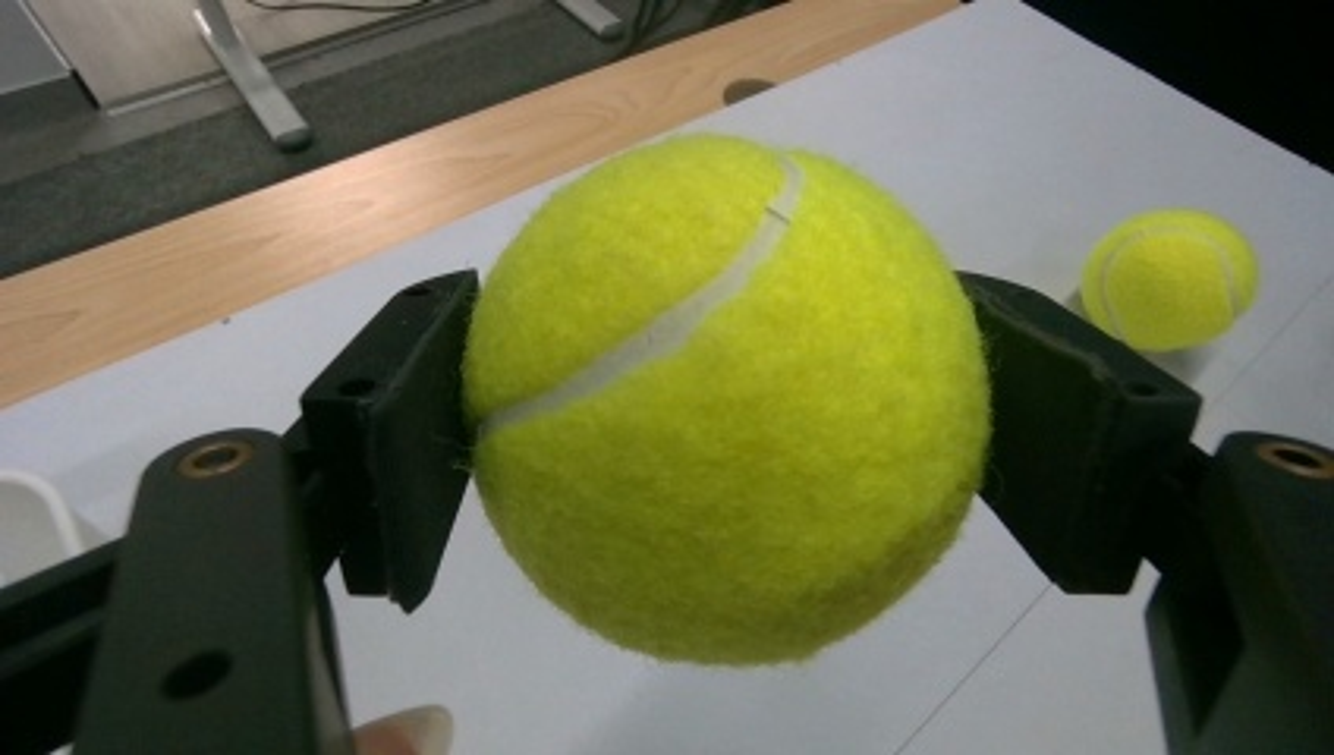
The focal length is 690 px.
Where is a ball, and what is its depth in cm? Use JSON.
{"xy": [1171, 278], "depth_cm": 29.7}
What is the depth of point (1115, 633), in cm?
25.6
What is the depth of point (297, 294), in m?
0.32
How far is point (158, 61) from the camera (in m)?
1.52
